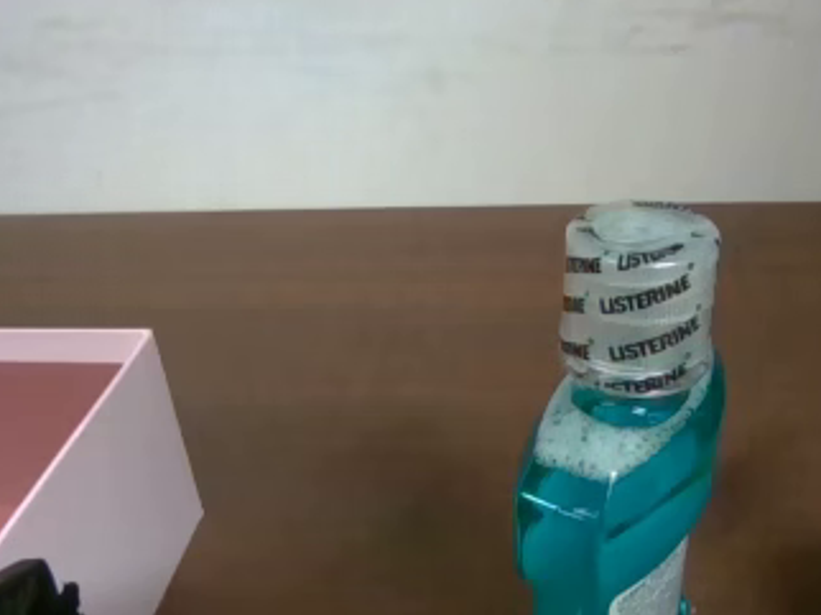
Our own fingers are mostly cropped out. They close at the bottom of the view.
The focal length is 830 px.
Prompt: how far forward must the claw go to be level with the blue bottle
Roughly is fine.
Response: 3 inches

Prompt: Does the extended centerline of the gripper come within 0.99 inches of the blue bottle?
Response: nope

